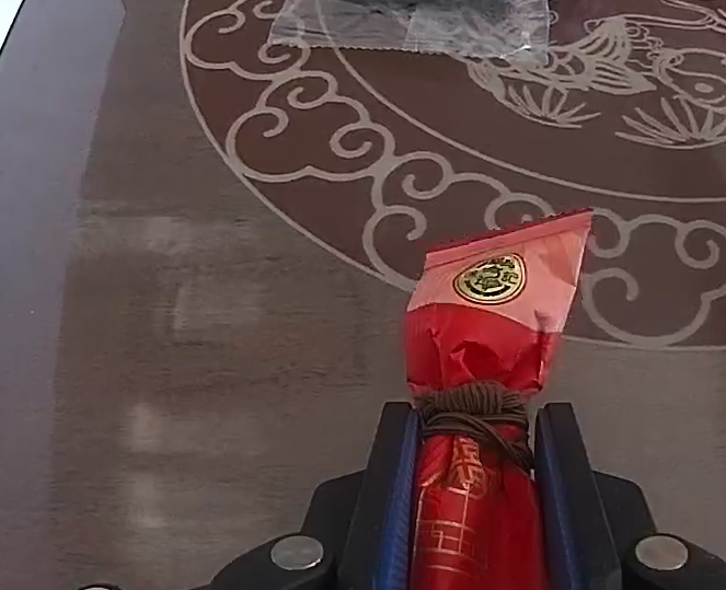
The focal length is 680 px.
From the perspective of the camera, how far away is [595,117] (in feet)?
0.686

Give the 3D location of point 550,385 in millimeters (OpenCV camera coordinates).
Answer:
(49, 24, 171)

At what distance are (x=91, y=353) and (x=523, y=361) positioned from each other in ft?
0.428

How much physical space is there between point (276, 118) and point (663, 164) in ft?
0.424

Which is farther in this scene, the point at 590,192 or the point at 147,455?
the point at 590,192

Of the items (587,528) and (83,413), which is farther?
(83,413)

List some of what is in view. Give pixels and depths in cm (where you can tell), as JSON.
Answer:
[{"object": "red snack packet", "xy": [486, 481], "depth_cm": 10.4}, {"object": "fish-patterned glass table", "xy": [704, 107]}]

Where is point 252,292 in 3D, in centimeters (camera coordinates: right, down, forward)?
(-3.2, 0.0, 19.2)

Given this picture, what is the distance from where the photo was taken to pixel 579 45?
8.86 inches

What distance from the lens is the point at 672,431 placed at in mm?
161

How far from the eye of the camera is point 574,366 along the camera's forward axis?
0.566 feet

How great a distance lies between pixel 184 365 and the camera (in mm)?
185

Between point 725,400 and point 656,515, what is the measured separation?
0.038m

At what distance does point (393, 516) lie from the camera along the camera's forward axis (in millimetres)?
86

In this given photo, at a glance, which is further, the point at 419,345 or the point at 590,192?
the point at 590,192

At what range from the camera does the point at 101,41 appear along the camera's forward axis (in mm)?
252

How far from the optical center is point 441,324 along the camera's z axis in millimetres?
123

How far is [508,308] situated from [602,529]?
0.169 ft
